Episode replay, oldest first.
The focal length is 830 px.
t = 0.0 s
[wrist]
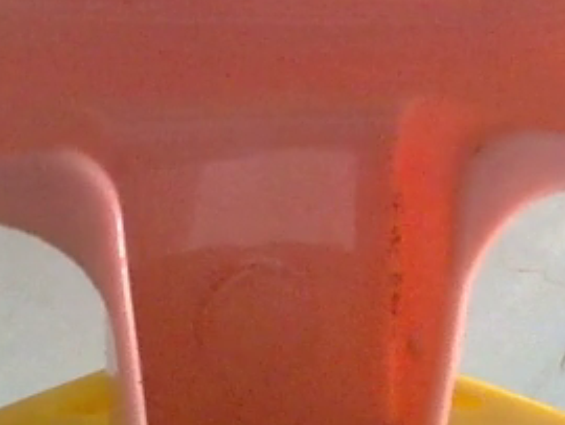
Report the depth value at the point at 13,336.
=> 13.6 centimetres
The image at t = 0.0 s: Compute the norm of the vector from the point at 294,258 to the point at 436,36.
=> 3.1 centimetres
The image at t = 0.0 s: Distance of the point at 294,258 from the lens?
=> 6.3 centimetres
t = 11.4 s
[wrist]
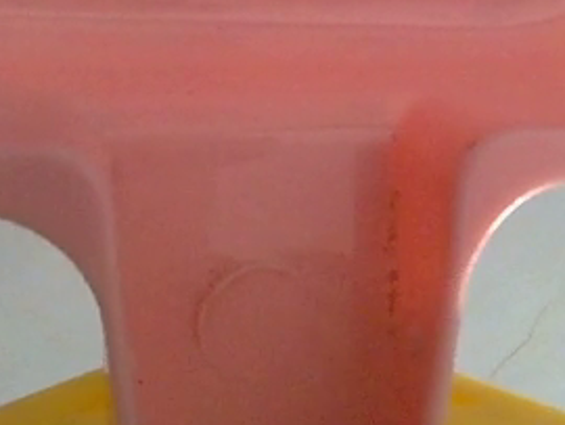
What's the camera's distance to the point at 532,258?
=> 37.0 centimetres
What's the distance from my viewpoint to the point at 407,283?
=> 6.7 centimetres
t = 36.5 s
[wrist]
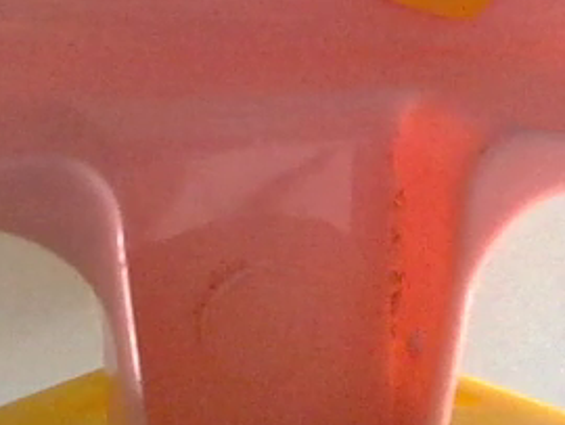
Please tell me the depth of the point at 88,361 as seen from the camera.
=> 10.9 centimetres
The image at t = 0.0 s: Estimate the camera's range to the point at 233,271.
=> 6.2 centimetres
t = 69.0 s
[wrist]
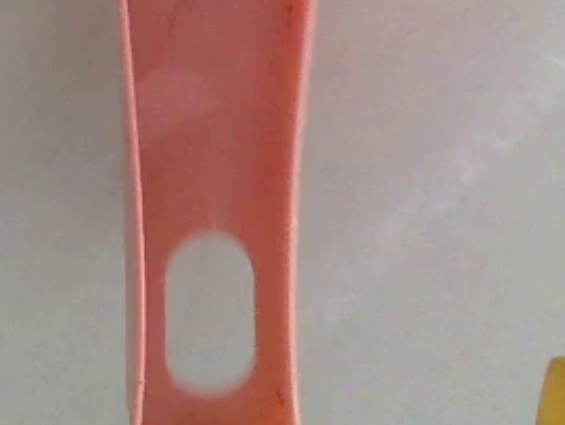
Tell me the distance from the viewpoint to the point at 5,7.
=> 13.1 centimetres
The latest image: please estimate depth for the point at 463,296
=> 17.1 centimetres
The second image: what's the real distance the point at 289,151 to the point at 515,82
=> 2.4 centimetres
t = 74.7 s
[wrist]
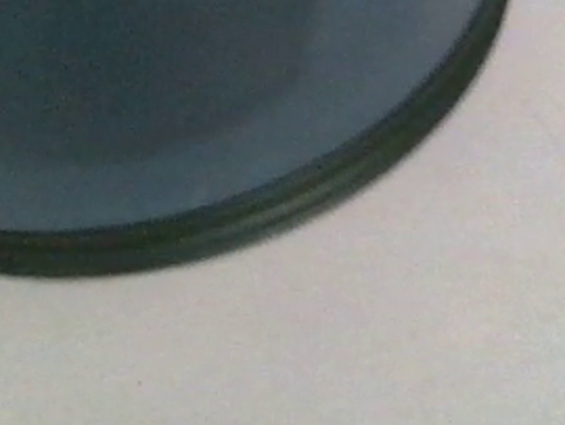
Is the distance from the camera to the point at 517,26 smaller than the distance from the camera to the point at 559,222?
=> nope
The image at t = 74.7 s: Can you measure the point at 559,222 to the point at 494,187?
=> 1.7 centimetres
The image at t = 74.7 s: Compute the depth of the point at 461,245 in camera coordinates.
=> 19.2 centimetres
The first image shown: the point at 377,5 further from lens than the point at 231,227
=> yep
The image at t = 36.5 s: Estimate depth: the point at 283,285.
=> 6.4 centimetres
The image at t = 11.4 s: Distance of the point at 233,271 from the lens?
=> 6.5 centimetres
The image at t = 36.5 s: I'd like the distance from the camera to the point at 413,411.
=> 6.8 centimetres
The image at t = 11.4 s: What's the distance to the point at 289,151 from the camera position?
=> 6.4 centimetres
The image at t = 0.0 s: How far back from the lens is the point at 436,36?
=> 8.1 centimetres
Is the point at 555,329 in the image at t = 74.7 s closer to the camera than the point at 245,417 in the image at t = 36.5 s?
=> nope
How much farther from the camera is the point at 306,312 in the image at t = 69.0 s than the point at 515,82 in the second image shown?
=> 9.3 centimetres
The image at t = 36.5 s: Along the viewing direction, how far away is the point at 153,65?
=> 7.2 centimetres
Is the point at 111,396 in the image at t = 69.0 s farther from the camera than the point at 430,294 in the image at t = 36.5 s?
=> yep
